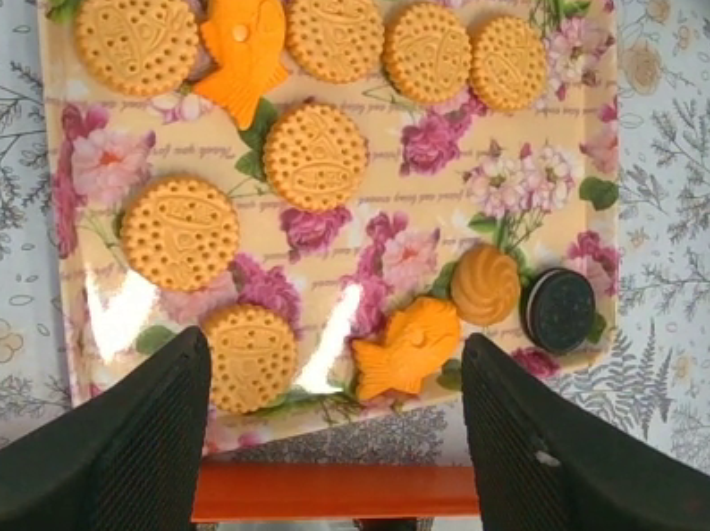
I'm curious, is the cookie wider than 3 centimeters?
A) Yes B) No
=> A)
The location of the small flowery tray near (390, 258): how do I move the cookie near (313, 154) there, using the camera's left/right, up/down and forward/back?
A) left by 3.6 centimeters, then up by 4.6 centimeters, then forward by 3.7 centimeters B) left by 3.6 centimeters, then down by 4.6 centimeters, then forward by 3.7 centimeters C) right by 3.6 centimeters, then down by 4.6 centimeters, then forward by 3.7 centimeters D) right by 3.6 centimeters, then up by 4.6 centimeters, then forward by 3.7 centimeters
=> C)
